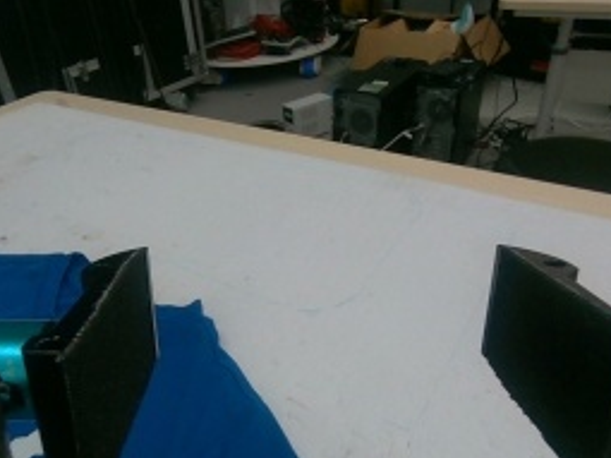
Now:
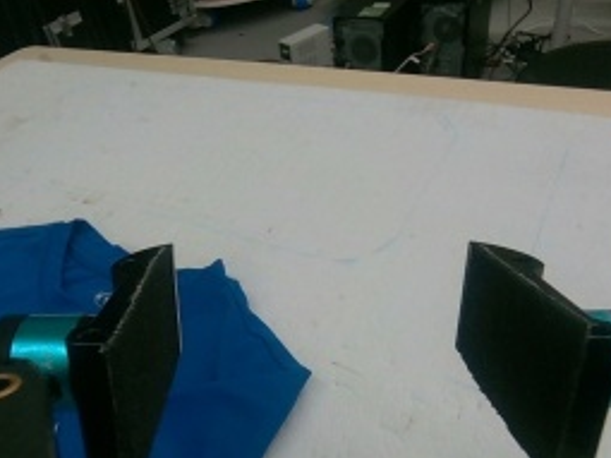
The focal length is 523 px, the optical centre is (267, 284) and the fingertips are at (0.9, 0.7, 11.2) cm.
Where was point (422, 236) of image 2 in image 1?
[381, 295]
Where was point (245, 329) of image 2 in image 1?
[215, 361]
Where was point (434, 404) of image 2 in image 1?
[370, 440]
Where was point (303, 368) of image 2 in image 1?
[261, 400]
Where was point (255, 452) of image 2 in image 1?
out of view
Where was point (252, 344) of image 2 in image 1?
[219, 374]
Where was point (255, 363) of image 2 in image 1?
[219, 391]
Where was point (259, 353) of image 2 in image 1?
[224, 383]
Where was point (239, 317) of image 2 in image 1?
[210, 351]
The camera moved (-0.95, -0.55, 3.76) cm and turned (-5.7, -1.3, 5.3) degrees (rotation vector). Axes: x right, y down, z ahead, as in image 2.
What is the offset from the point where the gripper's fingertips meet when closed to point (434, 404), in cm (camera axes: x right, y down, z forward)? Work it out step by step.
Same point in image 1: (370, 440)
Lens distortion: small
Without the rotation = (370, 440) rotated by (5.7, 1.3, -5.3) degrees = (391, 375)
Parallax in x = 391 - 434 = -43 px
Pixels from centre = 391 - 267 = 124 px
Depth = (focal length × move right - pixels from centre × move ahead) / parallax = (523 × (-0.95) - 124 × 3.76) / (-43) = (-496.85 - 466.24) / (-43) = -963.09 / (-43) = 22.4 cm
Right of the camera = (x - centre x) × depth / focal length = (434 - 267) × 22.4 / 523 = 7.2 cm
Down from the camera = (y - centre y) × depth / focal length = (404 - 284) × 22.4 / 523 = 5.1 cm
Offset = (right, down, depth) - fingertips = (7.2, 5.1, 22.4) - (0.9, 0.7, 11.2) = (6.3, 4.4, 11.2) cm
If I closed now, would that point be between the fingertips? no
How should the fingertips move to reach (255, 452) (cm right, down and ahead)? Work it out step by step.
Same point in image 1: out of view, so can't triangulate
Depth by eye ≈ 21.4 cm
Right of the camera = (x - centre x) × depth / focal length = (255 - 267) × 21.4 / 523 = -0.5 cm
Down from the camera = (y - centre y) × depth / focal length = (452 - 284) × 21.4 / 523 = 6.9 cm
Offset = (right, down, depth) - fingertips = (-0.5, 6.9, 21.4) - (0.9, 0.7, 11.2) = (-1.4, 6.2, 10.2) cm
If I closed now, would that point be between the fingertips? no
